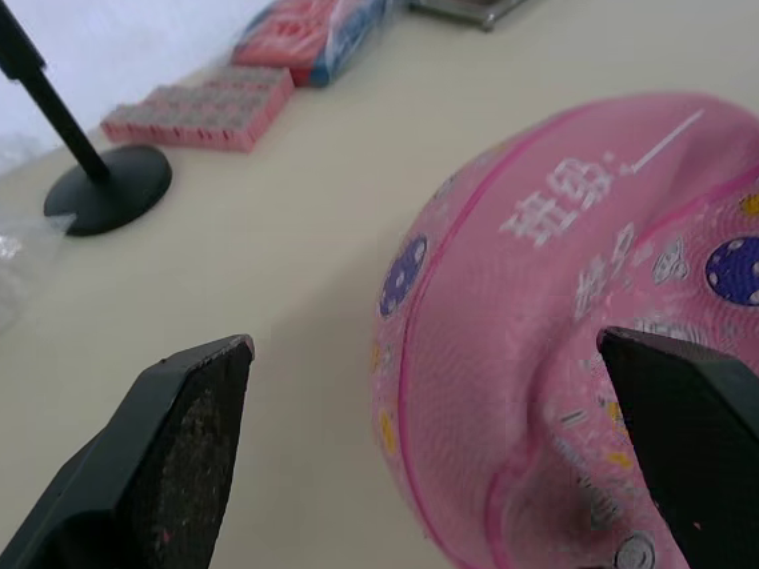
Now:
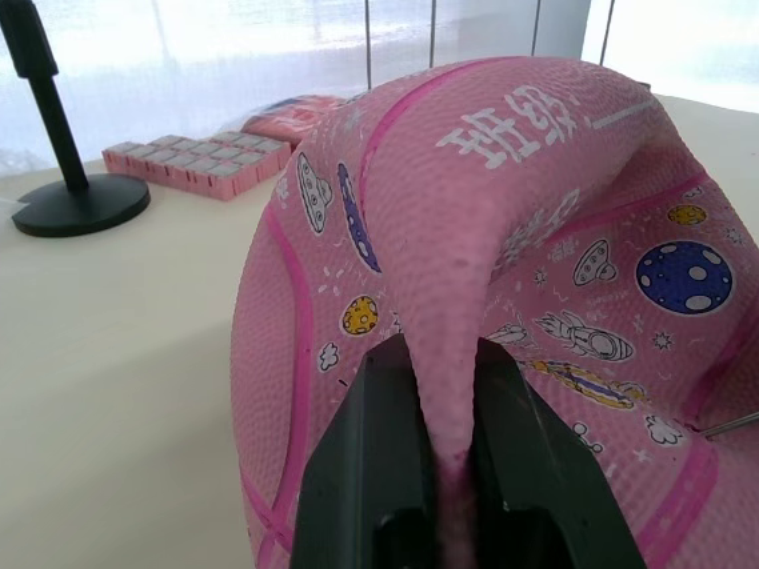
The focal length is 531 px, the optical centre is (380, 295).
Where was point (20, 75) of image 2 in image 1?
[10, 77]
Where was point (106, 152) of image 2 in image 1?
[104, 123]
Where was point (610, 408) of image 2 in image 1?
hidden
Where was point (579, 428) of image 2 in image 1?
hidden
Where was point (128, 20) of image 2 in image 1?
out of view
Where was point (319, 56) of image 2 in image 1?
out of view
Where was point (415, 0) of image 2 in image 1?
out of view
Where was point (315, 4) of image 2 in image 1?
out of view
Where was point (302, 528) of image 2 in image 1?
on the gripper
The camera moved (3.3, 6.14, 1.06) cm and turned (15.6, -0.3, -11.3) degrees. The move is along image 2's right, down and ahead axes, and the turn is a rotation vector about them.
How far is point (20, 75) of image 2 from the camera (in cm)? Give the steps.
In image 1: (10, 77)
Lens distortion: too large to triangulate
Estimated depth: about 34.5 cm
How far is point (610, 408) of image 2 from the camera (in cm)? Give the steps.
In image 1: hidden, so can't triangulate
Estimated depth: about 10.3 cm
